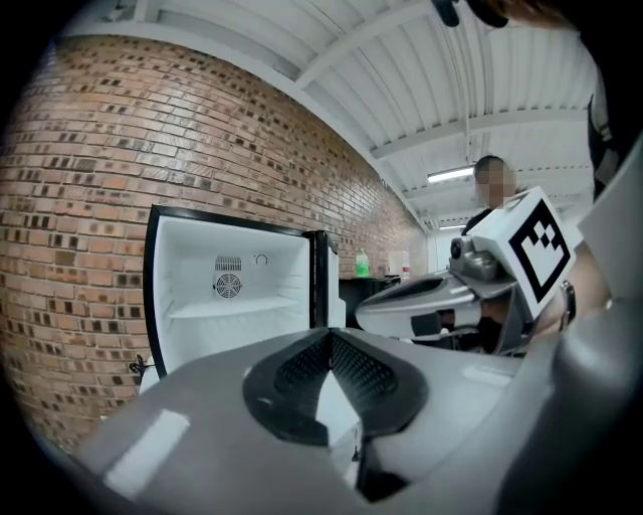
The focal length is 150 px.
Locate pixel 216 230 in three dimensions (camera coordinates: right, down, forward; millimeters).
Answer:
(-247, -57, 300)

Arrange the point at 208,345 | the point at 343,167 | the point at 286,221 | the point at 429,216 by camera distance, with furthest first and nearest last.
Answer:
the point at 429,216 > the point at 343,167 > the point at 286,221 > the point at 208,345

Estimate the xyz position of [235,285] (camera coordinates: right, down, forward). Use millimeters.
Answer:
(-306, 101, 471)

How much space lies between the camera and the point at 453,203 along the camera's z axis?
3.275m

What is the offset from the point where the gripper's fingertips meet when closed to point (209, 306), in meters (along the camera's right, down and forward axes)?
(-0.324, 0.086, 0.236)

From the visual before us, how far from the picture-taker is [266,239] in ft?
1.352

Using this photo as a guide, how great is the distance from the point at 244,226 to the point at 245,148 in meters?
0.668

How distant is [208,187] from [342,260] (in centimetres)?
101.5

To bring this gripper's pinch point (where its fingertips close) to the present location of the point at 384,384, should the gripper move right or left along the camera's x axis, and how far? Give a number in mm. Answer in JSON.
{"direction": "right", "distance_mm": 21}

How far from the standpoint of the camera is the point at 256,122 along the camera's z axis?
2.293 feet

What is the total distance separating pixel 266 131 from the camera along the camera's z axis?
29.66 inches

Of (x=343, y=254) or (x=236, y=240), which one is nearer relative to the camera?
(x=236, y=240)

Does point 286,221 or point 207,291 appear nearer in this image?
point 207,291

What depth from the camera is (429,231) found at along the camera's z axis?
4.640 meters

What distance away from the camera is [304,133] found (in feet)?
3.222

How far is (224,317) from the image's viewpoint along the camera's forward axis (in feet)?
1.454

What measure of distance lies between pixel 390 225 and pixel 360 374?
2.352 m

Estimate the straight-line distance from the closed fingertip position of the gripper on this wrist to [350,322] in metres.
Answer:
0.879

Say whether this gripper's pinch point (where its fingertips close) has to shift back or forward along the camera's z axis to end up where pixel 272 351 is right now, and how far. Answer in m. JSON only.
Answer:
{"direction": "back", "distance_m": 0.037}

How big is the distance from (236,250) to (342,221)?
0.935 m

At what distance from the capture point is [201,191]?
53.1 centimetres

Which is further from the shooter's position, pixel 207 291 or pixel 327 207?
pixel 327 207

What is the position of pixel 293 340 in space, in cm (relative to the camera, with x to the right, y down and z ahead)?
(-1.9, 5.4, 8.7)

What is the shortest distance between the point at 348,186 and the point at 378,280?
3.160ft

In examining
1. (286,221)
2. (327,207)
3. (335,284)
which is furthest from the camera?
(327,207)

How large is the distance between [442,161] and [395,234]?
5.256 ft

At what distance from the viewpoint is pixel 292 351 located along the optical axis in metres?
0.074
